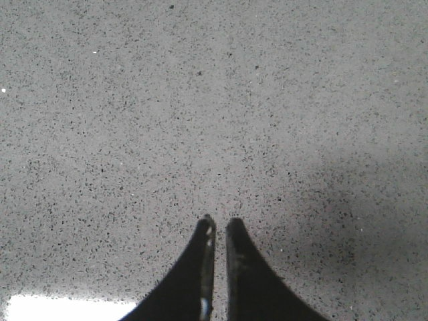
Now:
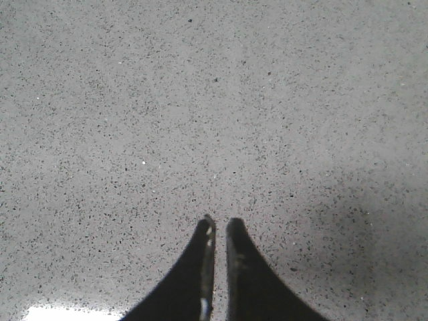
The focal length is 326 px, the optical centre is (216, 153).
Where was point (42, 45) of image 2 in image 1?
[8, 31]
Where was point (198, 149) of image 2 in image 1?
[181, 149]
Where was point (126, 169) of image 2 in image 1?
[102, 170]
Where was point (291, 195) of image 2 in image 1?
[279, 199]
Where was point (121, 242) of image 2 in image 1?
[97, 250]
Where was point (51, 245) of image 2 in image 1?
[21, 253]
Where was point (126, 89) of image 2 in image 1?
[102, 81]
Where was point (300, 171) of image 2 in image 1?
[289, 173]
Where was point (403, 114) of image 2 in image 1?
[396, 112]
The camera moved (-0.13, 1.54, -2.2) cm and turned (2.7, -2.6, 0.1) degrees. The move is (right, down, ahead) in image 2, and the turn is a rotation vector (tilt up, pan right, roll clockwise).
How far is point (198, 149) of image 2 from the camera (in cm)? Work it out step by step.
Match in image 1: (181, 149)
Lens distortion: small
Corrected for the turn = (181, 149) rotated by (-2.7, 2.6, -0.1) degrees = (196, 164)
Disparity in y = 164 − 149 = 15 px
Pixels from centre = 164 − 153 = 11 px
Depth = (focal length × move down − pixels from centre × move ahead) ÷ disparity = (326 × 1.54 − 11 × (-2.2)) ÷ 15 = (502.04 − (-24.2)) ÷ 15 = 526.24 ÷ 15 = 35.1 cm
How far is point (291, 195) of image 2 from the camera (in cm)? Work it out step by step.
Match in image 1: (279, 199)
Lens distortion: small
Corrected for the turn = (279, 199) rotated by (-2.7, 2.6, -0.1) degrees = (295, 215)
Disparity in y = 215 − 195 = 20 px
Pixels from centre = 215 − 153 = 62 px
Depth = (focal length × move down − pixels from centre × move ahead) ÷ disparity = (326 × 1.54 − 62 × (-2.2)) ÷ 20 = (502.04 − (-136.4)) ÷ 20 = 638.44 ÷ 20 = 31.9 cm
